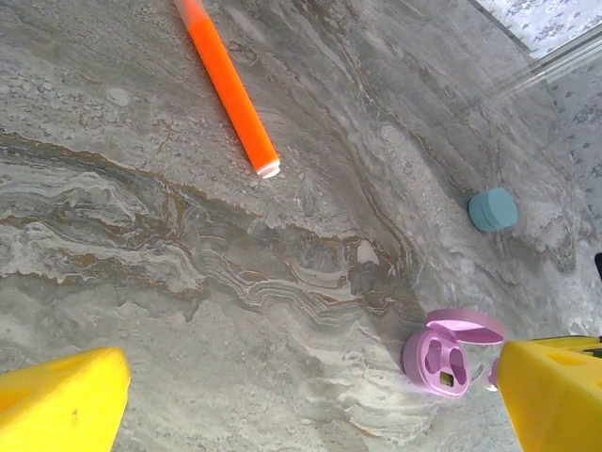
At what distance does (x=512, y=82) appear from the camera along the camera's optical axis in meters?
0.58

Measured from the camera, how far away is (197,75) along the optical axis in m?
0.22

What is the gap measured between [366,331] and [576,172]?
0.64 m

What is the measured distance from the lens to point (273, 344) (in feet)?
0.65

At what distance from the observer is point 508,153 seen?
0.48 meters

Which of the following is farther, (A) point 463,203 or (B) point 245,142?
(A) point 463,203

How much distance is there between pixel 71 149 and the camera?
6.48 inches

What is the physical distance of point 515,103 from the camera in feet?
1.84

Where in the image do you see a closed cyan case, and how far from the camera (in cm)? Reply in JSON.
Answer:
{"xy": [493, 208], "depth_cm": 35.3}

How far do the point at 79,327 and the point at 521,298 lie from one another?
1.326 ft

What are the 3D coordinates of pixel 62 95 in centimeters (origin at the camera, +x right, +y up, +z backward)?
(-11.2, 6.0, -16.8)

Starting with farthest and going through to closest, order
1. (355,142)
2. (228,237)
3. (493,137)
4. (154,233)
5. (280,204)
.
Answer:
(493,137), (355,142), (280,204), (228,237), (154,233)

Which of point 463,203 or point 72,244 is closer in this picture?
point 72,244

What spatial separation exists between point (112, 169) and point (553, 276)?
50.4 cm

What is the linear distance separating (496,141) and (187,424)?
46.8 cm

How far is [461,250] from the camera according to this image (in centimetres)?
34.2

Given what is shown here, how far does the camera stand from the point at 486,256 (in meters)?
0.37

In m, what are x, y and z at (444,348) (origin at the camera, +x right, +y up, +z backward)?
(0.097, -0.086, -0.258)
